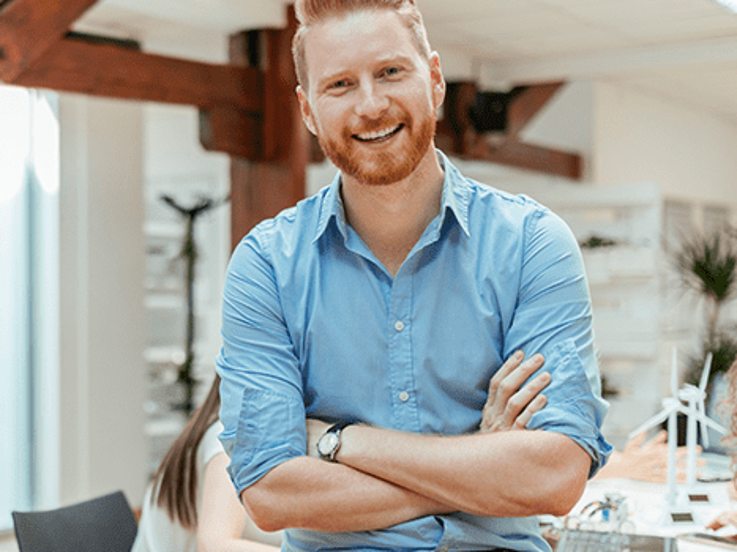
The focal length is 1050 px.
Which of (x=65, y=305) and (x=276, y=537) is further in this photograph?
(x=65, y=305)

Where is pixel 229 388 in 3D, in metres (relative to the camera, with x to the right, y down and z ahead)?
(-0.20, 0.16, 1.48)

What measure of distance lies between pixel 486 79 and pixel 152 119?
107 inches

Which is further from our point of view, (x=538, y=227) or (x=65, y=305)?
(x=65, y=305)

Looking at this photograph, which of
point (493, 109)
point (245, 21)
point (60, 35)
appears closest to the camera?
point (60, 35)

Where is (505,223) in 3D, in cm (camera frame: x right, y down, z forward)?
(20, -8, 152)

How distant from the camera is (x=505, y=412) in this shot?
1426mm

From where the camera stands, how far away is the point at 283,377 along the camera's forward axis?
1.47m

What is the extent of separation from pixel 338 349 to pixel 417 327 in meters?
0.12

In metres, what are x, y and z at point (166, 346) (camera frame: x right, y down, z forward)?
(-1.47, 0.51, 7.62)

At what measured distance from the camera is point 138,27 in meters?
5.99

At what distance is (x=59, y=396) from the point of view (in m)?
5.42

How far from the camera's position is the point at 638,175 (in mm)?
8277

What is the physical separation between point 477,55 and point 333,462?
17.9 feet

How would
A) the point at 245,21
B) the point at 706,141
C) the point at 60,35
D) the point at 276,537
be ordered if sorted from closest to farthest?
the point at 276,537 < the point at 60,35 < the point at 245,21 < the point at 706,141

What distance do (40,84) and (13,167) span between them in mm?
1339

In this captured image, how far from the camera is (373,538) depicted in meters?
1.45

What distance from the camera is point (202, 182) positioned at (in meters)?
7.92

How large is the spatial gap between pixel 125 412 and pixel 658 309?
3.70m

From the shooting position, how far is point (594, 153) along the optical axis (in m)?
7.74

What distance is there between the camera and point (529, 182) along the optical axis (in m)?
7.90

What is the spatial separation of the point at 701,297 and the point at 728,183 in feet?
4.53

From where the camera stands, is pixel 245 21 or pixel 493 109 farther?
pixel 493 109
